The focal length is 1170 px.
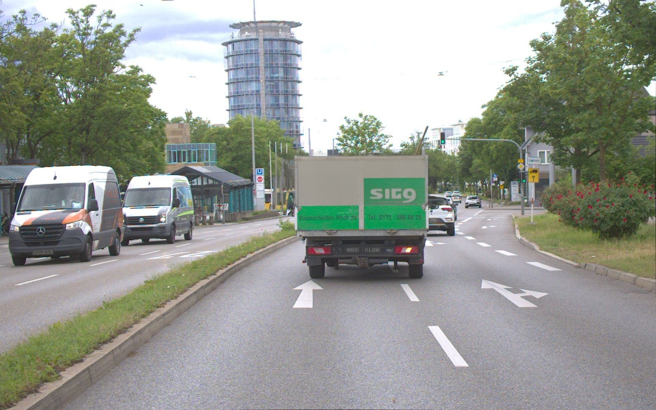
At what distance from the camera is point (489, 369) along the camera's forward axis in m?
10.1

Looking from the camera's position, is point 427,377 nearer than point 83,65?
Yes

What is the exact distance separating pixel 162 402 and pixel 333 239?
415 inches

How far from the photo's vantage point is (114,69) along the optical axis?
76277 mm

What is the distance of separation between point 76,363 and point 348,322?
200 inches

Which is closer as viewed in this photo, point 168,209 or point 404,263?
point 404,263

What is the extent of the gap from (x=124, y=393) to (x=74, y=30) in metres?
71.3

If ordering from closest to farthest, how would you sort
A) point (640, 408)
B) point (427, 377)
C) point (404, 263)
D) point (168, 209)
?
point (640, 408), point (427, 377), point (404, 263), point (168, 209)

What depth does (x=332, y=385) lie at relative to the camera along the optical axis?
9179 millimetres

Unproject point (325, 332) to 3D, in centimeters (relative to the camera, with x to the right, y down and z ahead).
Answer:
(-1, 141, 1267)

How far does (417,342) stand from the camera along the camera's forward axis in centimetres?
1183

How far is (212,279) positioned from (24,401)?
10688 millimetres

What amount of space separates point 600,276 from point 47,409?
14.6 m

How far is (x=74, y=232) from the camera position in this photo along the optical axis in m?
30.0

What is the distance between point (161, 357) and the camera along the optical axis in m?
10.7

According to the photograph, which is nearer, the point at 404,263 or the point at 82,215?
the point at 404,263

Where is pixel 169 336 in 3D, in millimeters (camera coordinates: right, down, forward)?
(-1662, 1427, 12444)

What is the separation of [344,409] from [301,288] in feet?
34.8

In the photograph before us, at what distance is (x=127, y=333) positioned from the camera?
1118 cm

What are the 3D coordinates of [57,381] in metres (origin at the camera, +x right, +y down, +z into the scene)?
(-1.91, 1.28, 8.36)

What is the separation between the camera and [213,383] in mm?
9307

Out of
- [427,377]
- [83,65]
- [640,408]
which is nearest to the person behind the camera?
[640,408]

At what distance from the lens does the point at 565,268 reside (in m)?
22.8
